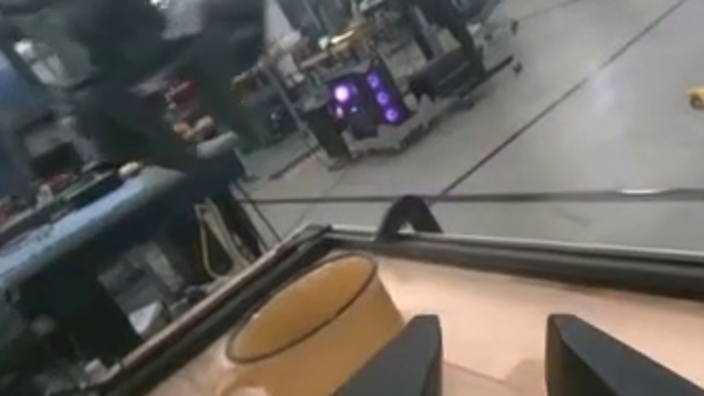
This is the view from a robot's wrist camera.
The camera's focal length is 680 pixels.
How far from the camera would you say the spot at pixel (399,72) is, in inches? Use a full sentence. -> The distance from the camera to the spot at pixel (399,72) is 207.9 inches.
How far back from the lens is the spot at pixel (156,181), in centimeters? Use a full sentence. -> The spot at pixel (156,181) is at a depth of 122.1 centimeters.
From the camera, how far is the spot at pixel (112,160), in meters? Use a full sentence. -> From where the picture was taken, the spot at pixel (112,160) is about 0.444 meters away.
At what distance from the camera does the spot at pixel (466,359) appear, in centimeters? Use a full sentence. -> In camera coordinates, the spot at pixel (466,359) has a depth of 45.8 centimeters.
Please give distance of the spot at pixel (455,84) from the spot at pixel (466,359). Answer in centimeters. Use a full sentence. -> The spot at pixel (466,359) lies at a distance from the spot at pixel (455,84) of about 498.3 centimeters.
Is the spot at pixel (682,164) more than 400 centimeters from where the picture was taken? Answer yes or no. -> no
